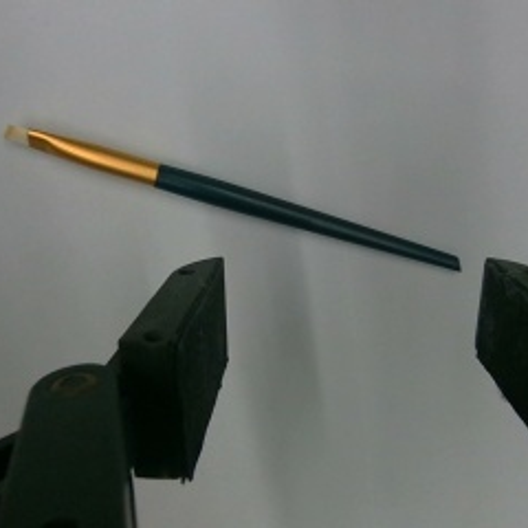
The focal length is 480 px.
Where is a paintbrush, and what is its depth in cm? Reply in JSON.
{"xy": [232, 199], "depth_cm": 14.7}
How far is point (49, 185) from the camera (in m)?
0.138
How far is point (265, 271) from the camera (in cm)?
15.7
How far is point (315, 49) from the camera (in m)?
0.145
